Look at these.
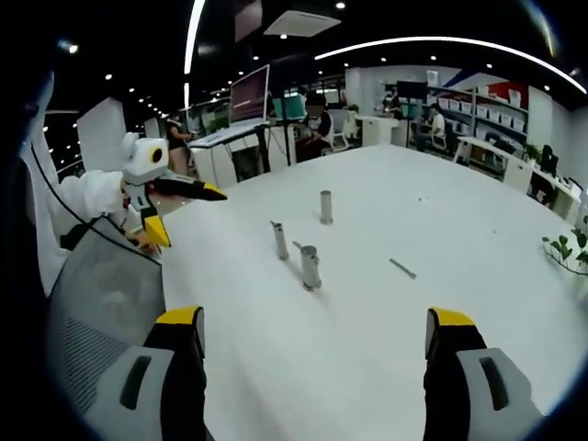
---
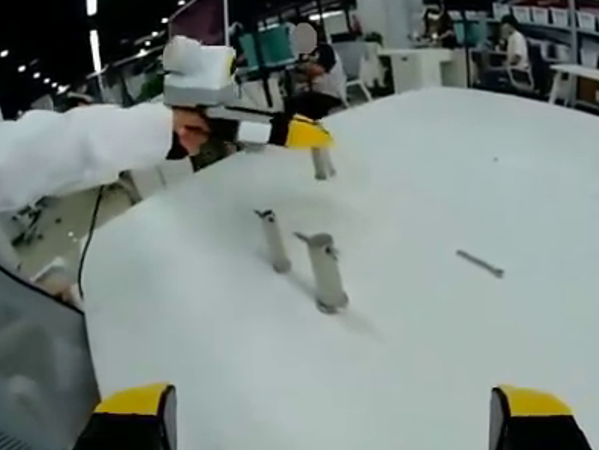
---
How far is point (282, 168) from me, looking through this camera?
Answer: 556mm
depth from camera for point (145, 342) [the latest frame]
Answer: 266mm
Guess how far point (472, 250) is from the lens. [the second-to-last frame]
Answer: 269mm
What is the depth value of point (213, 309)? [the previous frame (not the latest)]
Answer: 232mm
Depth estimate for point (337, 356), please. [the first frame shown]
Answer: 173mm
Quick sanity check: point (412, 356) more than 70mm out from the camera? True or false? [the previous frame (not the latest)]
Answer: True
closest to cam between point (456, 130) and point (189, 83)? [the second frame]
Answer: Point (189, 83)
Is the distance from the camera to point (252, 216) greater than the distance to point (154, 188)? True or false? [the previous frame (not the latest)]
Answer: True
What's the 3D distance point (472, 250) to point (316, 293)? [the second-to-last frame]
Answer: 308mm
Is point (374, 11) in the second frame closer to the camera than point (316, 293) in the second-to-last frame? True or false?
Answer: False
